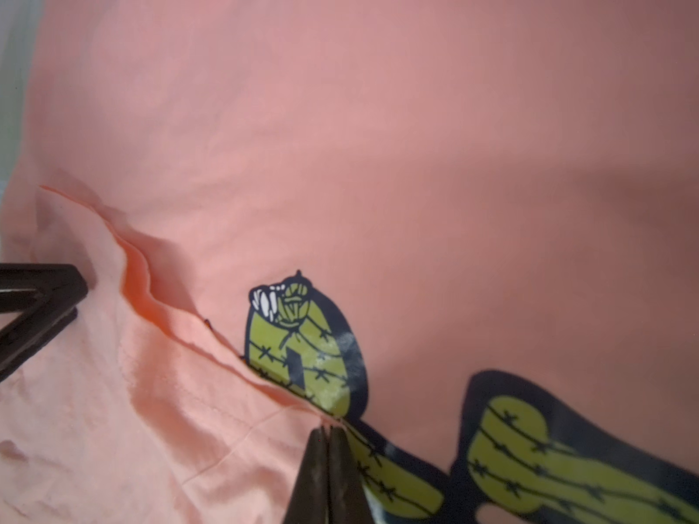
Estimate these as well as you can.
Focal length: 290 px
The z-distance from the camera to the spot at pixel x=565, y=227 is 7 cm.
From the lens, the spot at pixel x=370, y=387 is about 9 cm away.
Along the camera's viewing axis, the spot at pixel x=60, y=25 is 16 cm out.
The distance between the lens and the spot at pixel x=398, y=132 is 8 cm.
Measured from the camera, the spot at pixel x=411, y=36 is 8 cm away.
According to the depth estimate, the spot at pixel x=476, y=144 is 8 cm from the camera.
